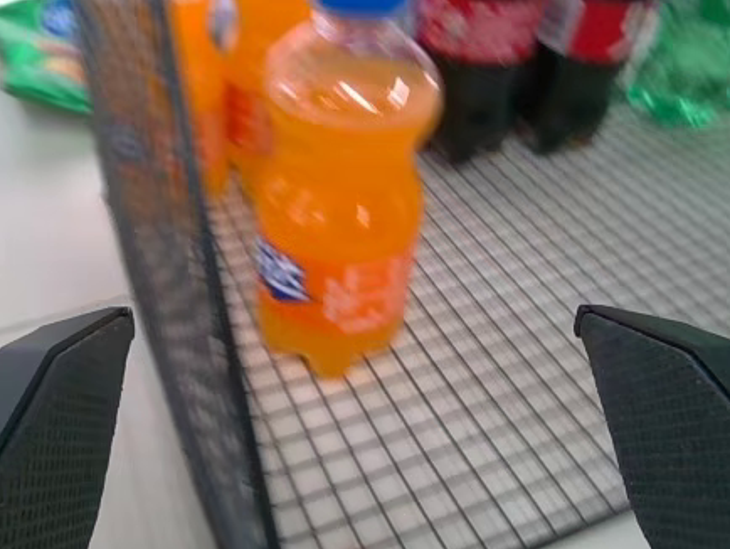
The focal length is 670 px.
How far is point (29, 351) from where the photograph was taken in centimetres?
7.6

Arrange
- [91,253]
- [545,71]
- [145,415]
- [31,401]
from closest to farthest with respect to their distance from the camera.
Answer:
[31,401]
[145,415]
[91,253]
[545,71]

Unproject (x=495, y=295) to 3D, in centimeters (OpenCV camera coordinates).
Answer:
(6.1, 1.0, 32.5)

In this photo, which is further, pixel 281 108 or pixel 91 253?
pixel 91 253

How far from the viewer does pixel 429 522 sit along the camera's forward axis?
23.5 cm

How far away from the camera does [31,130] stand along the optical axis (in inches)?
14.98

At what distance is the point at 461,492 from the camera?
0.804ft

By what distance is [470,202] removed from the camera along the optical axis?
1.251 feet

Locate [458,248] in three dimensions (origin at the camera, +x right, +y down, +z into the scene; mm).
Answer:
(47, -13, 349)

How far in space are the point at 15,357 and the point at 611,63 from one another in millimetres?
368

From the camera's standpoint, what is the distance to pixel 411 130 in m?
0.212

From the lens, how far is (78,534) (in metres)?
0.077

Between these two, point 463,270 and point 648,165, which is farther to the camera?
point 648,165

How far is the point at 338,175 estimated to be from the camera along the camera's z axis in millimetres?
214

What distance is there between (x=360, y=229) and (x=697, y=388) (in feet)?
0.503

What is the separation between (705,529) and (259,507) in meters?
0.079

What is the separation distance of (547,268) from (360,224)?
0.499 feet

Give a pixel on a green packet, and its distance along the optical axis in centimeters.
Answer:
(47, 47), 39.4 centimeters
